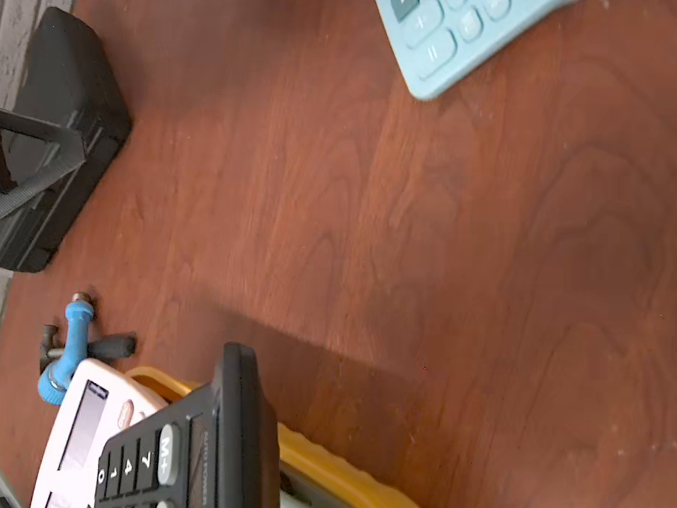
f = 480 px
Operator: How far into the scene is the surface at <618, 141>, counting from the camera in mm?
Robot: The camera is 246 millimetres from the surface at <618, 141>.
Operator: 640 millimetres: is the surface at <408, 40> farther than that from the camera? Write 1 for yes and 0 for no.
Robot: 0
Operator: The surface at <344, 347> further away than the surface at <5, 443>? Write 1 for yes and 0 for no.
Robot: 0
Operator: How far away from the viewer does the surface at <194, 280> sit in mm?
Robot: It's 379 millimetres away.
